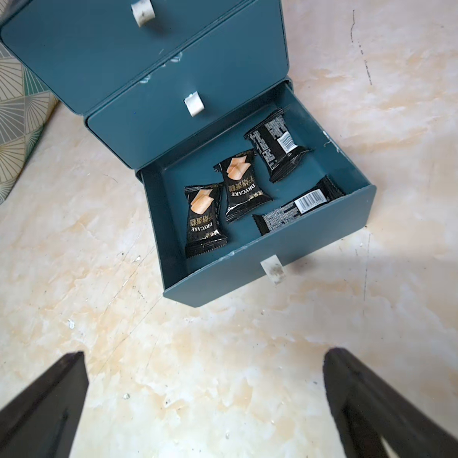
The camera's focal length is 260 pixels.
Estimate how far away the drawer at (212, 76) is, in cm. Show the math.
Physical size ~ 17.9 cm
Edge pixels: (108, 146), (283, 30)
Size in pixels = sqrt((283 - 108)**2 + (146 - 30)**2) = 210 px
Depth = focal length * physical size / size in pixels = 260 * 17.9 / 210 = 22.2 cm
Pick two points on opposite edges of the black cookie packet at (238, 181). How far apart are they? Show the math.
Physical size ~ 7.0 cm
Edge pixels: (229, 157), (249, 211)
Size in pixels = sqrt((249 - 229)**2 + (211 - 157)**2) = 58 px
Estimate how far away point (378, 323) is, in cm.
20.6
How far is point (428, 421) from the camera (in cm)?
6.2
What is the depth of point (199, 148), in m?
0.366
